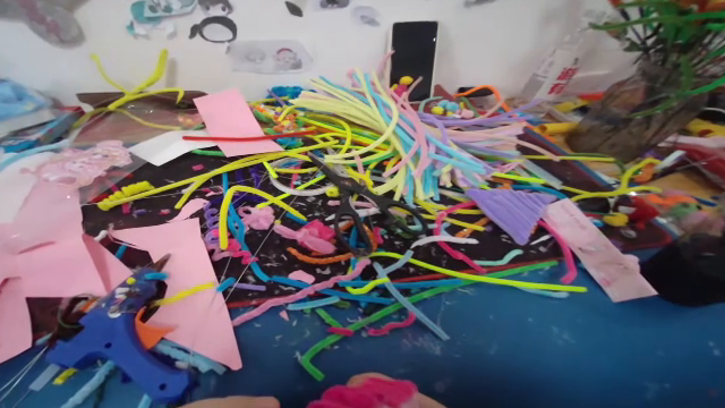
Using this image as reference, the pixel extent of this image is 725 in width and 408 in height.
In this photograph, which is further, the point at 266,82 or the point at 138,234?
the point at 266,82

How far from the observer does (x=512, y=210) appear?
1.349ft

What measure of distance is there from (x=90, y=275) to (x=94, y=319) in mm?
49

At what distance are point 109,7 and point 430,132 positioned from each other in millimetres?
492

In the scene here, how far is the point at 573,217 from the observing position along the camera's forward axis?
408 millimetres

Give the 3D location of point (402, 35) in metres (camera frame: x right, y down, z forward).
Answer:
(0.059, -0.356, 0.577)

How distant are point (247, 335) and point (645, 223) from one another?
0.451 m

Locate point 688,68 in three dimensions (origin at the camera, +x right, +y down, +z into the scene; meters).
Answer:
(0.373, -0.212, 0.484)

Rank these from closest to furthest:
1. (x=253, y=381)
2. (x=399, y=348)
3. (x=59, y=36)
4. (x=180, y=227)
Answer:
(x=253, y=381) < (x=399, y=348) < (x=180, y=227) < (x=59, y=36)

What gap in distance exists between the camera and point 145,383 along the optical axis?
0.232m

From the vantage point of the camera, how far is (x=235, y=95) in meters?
0.515

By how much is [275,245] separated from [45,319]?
21.7cm

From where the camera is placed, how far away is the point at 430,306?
334 millimetres

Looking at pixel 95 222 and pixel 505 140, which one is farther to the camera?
pixel 505 140

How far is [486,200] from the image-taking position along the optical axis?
41.9cm

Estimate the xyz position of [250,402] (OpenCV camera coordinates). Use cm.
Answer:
(-4.9, 11.4, 15.3)

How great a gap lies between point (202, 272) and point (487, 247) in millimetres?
283

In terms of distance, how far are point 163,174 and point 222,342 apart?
27.3 cm

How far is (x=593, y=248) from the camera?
39.4cm

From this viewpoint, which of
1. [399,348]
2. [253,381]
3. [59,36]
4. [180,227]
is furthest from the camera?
[59,36]

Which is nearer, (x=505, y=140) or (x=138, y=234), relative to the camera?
(x=138, y=234)

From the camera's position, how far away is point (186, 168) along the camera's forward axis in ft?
1.374

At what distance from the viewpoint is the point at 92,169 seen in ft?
1.199
